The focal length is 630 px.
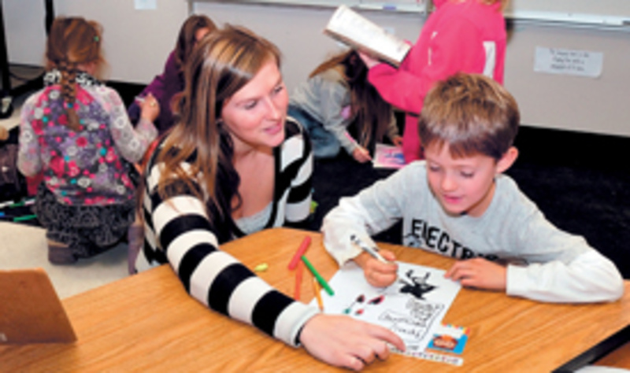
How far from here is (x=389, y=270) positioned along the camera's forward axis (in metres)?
1.16

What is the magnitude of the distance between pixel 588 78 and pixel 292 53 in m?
1.66

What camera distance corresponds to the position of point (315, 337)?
99cm

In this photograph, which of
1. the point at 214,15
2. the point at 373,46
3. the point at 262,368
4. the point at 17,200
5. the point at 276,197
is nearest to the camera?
the point at 262,368

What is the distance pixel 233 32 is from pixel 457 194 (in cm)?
60

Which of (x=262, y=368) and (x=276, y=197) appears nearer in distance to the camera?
(x=262, y=368)

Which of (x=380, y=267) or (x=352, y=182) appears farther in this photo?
(x=352, y=182)

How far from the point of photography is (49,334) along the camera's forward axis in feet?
3.28

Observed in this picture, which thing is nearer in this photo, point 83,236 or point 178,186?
point 178,186

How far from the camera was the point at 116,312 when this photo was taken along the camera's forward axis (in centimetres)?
109

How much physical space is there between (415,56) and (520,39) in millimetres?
1100

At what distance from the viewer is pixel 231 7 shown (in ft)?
12.8

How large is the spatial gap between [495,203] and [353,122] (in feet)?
7.19

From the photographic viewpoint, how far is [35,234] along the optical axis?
2703mm

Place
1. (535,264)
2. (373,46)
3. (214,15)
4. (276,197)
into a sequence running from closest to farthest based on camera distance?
(535,264) < (276,197) < (373,46) < (214,15)

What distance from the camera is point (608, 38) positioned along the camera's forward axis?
3109 mm

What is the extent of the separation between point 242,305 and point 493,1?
5.33ft

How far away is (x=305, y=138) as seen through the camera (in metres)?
1.62

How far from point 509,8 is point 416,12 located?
18.6 inches

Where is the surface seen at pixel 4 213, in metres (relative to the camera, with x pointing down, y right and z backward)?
(0.12, -1.39, -2.83)

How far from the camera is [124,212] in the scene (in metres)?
2.50

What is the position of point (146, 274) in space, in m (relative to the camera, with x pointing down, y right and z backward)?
(0.17, -0.32, -1.21)

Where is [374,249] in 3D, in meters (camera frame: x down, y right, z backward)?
(0.12, 0.12, -1.24)
